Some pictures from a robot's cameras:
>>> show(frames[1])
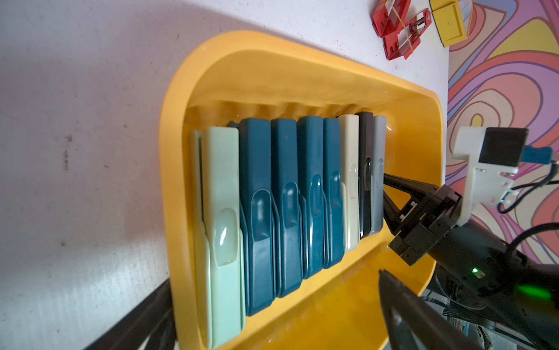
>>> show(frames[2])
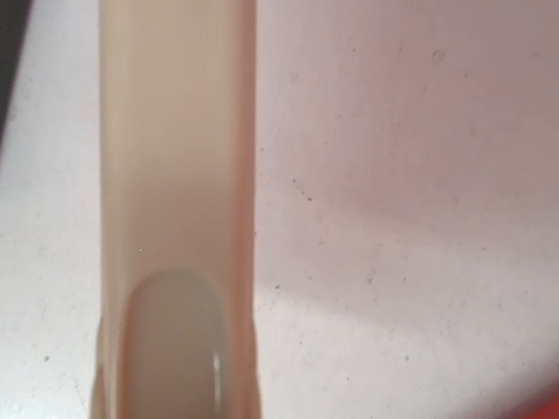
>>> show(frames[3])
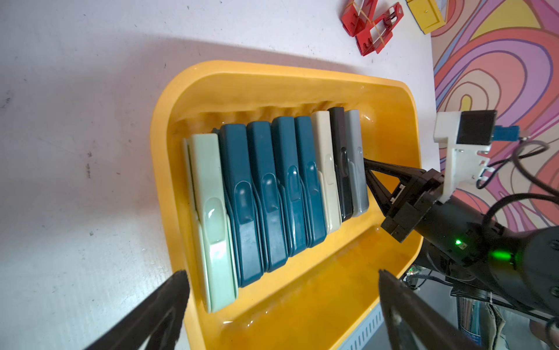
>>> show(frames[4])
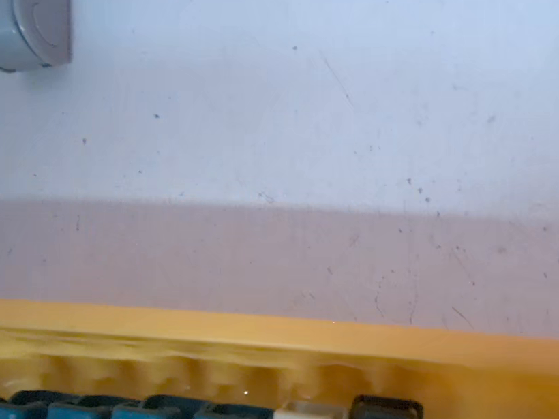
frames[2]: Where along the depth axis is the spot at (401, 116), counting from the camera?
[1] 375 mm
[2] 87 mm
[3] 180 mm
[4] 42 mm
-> [3] 180 mm
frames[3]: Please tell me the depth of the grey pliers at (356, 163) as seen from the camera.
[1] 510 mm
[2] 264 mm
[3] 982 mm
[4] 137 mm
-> [2] 264 mm
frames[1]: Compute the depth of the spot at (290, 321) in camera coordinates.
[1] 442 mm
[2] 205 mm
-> [2] 205 mm
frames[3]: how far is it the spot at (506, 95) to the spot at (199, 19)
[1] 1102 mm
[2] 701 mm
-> [2] 701 mm
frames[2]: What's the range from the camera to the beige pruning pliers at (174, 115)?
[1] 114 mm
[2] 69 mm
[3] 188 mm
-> [2] 69 mm
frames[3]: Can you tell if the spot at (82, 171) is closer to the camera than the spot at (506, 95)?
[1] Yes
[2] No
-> [1] Yes
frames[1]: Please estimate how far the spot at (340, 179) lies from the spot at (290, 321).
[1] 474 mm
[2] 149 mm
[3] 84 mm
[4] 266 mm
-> [2] 149 mm
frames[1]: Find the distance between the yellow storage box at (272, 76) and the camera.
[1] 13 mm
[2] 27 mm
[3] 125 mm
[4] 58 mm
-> [3] 125 mm
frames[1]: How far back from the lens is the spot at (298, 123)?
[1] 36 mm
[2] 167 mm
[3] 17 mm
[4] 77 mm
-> [2] 167 mm
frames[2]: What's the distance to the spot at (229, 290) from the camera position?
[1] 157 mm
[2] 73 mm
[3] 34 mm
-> [2] 73 mm
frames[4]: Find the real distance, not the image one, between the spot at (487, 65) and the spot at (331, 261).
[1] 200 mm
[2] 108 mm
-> [2] 108 mm
